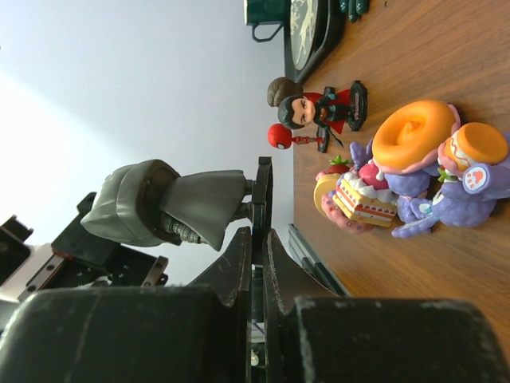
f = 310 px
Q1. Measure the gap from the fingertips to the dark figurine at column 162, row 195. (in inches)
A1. 4.5

